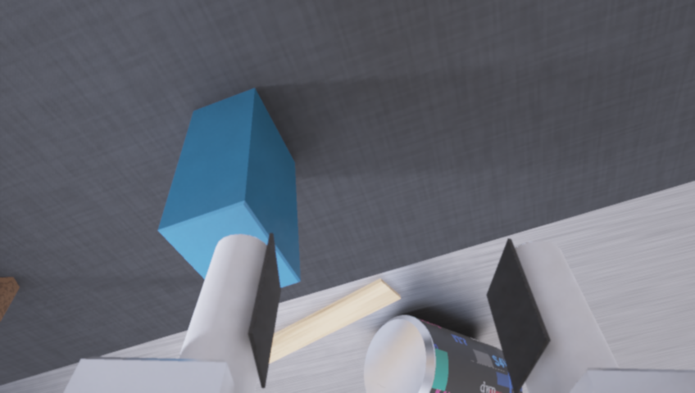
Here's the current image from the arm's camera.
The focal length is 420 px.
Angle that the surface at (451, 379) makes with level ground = 56 deg
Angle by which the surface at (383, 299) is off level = 0 deg
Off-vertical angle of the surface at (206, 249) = 90 deg
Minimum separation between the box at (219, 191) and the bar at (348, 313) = 120 millimeters
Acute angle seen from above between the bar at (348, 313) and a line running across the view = 35 deg
